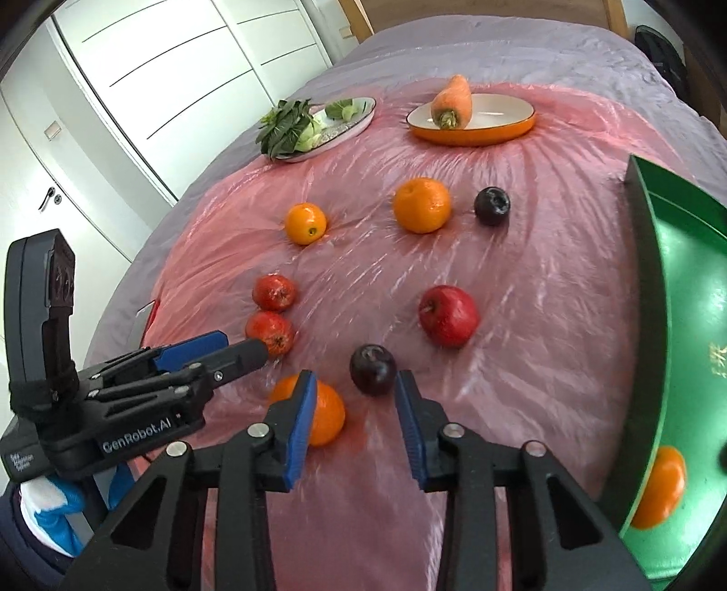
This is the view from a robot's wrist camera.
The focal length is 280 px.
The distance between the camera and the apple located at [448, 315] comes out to 136 millimetres.
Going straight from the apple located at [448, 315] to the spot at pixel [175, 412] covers 134 millimetres.
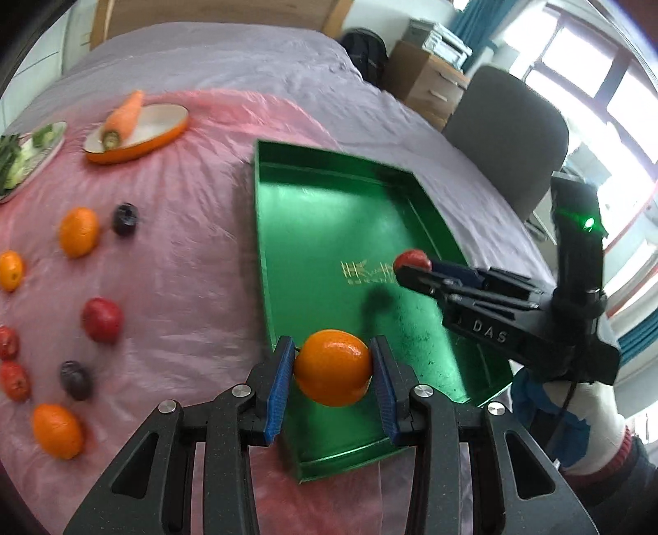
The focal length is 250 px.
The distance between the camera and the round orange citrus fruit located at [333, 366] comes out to 103 millimetres.
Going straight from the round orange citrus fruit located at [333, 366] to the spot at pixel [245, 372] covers 79 millimetres.
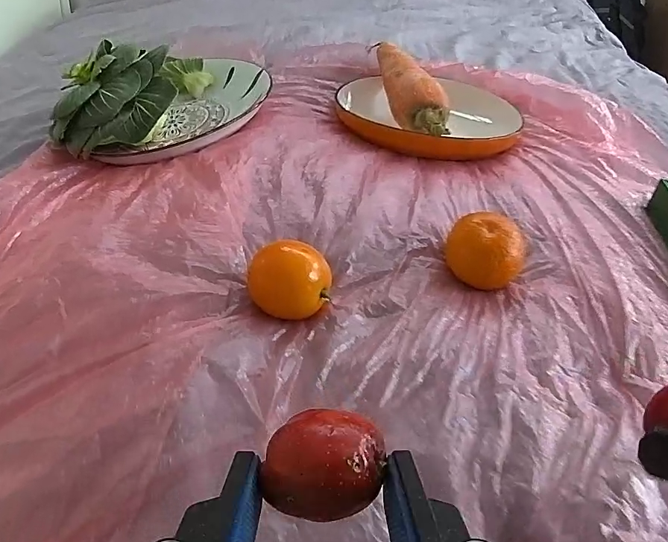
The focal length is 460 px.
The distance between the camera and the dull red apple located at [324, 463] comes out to 100 millimetres.
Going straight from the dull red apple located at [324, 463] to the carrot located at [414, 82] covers 334 millimetres.
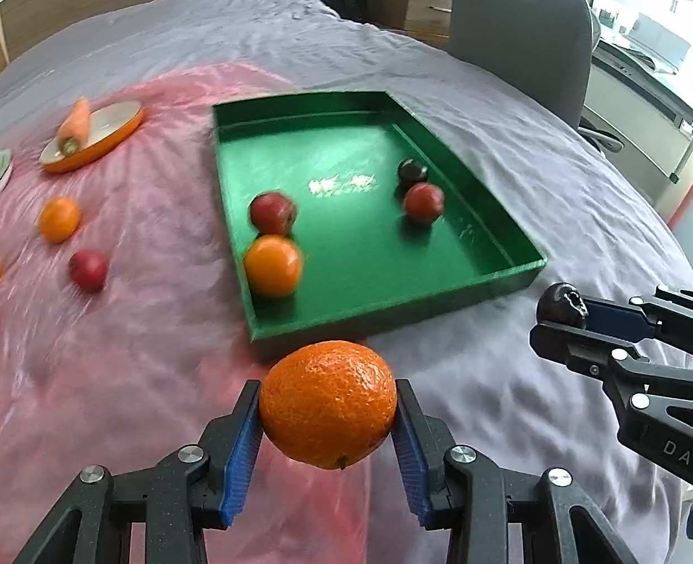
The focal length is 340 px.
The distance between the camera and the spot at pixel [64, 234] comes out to 236 millimetres.
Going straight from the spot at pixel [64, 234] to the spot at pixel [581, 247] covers 500 millimetres.
